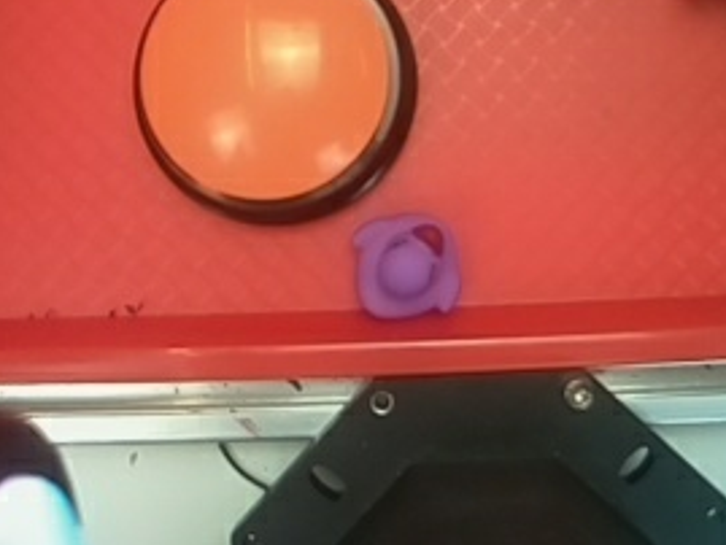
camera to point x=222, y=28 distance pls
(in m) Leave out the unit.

0.249

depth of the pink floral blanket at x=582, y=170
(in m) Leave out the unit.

Not in view.

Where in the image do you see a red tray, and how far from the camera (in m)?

x=6, y=165, 0.290 m

